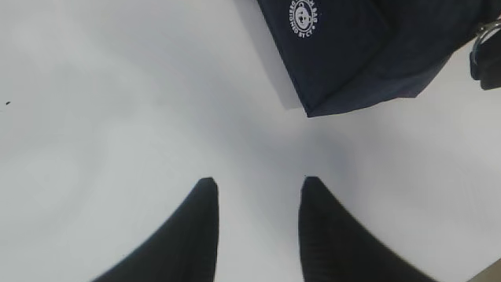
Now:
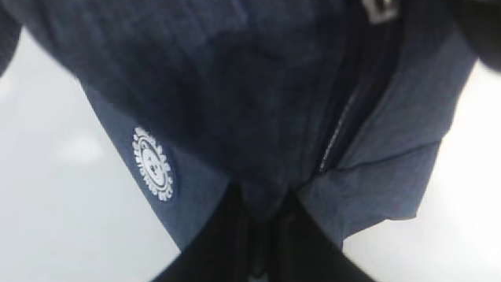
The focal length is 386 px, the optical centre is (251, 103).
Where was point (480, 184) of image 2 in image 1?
[478, 140]
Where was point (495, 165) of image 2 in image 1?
[491, 132]
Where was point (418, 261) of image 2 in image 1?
[427, 171]
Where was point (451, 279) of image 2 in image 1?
[443, 185]
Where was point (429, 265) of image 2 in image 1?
[432, 174]
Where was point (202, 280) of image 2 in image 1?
on the gripper
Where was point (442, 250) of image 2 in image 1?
[443, 169]
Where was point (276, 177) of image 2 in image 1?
moved
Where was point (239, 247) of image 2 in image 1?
on the gripper
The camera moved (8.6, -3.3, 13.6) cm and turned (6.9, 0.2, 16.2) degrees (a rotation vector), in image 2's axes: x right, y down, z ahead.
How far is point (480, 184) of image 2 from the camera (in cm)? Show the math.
In image 1: (478, 140)
Lens distortion: small
With the camera's turn undone = (478, 140) rotated by (-6.9, -0.2, -16.2) degrees = (486, 121)
Parallax in y = 121 - 184 = -63 px
Pixels from centre = 121 - 103 = 18 px
Depth = (focal length · move down - pixels from centre · move ahead) / parallax = (386 · (-3.3) - 18 · 13.6) / (-63) = (-1273.8 - 244.8) / (-63) = -1518.6 / (-63) = 24.1 cm
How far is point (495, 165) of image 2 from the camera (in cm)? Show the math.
In image 1: (491, 132)
Lens distortion: small
With the camera's turn undone = (491, 132) rotated by (-6.9, -0.2, -16.2) degrees = (496, 110)
Parallax in y = 110 - 165 = -55 px
Pixels from centre = 110 - 103 = 7 px
Depth = (focal length · move down - pixels from centre · move ahead) / parallax = (386 · (-3.3) - 7 · 13.6) / (-55) = (-1273.8 - 95.2) / (-55) = -1369 / (-55) = 24.9 cm
